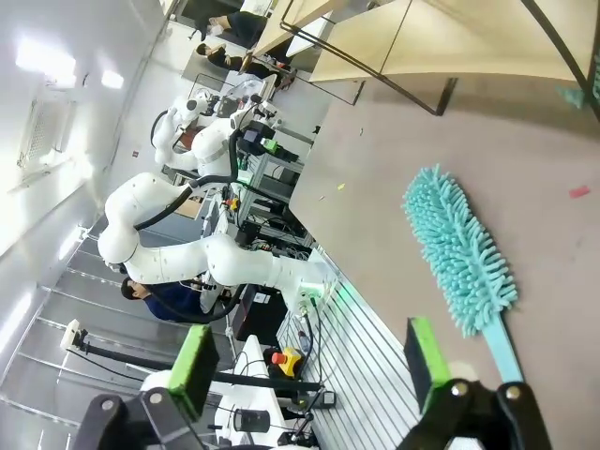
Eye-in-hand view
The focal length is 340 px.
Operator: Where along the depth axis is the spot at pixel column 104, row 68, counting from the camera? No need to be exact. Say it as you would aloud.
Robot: three thousand four hundred ninety-four millimetres
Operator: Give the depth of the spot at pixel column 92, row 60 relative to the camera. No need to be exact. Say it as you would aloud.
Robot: three thousand twelve millimetres
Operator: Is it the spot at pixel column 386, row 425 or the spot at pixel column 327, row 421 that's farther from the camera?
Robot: the spot at pixel column 327, row 421
